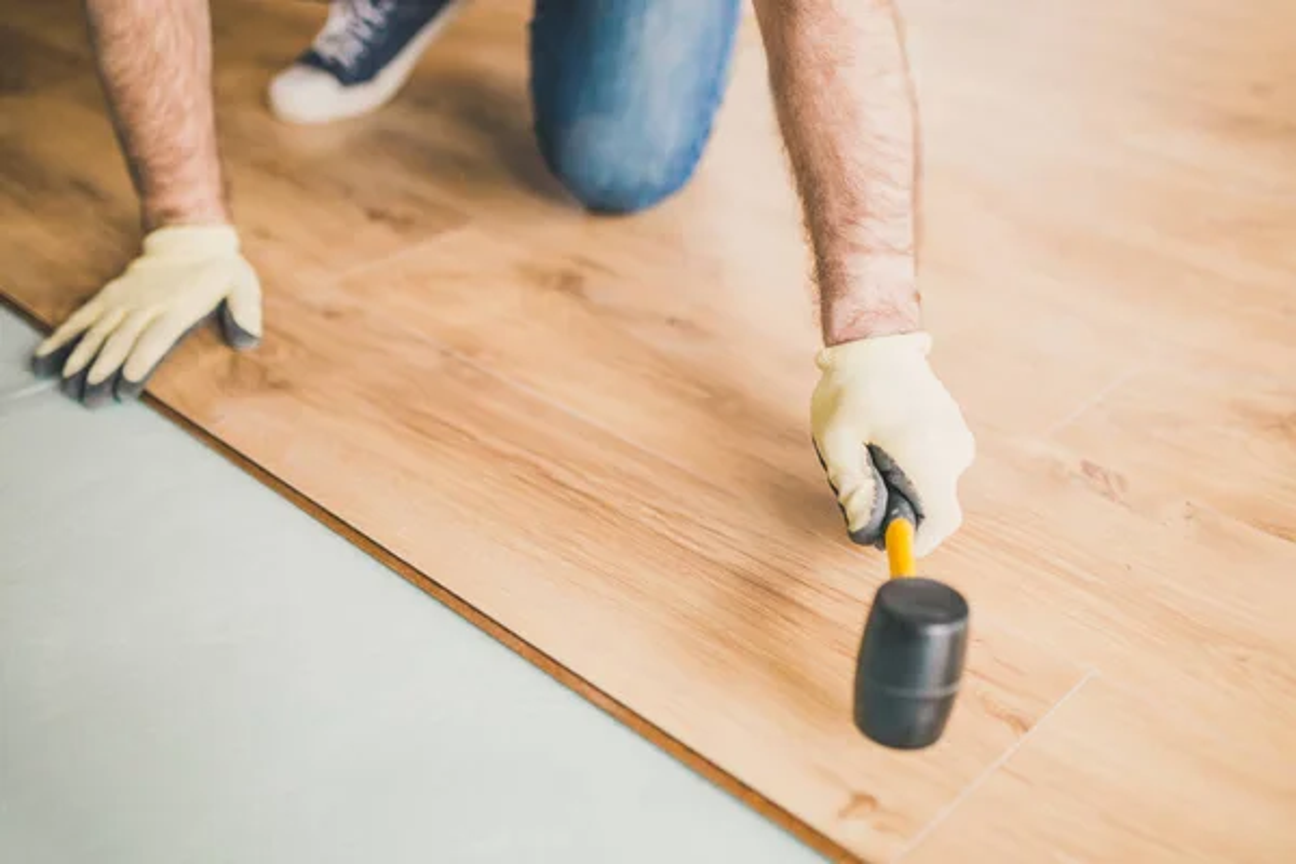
Edge to edge, the white work glove @ (x=891, y=437) spans 0.10 metres.
The segment joining the rubber mallet @ (x=910, y=646) and the white work glove @ (x=891, y=437) has a length of 0.28 metres.
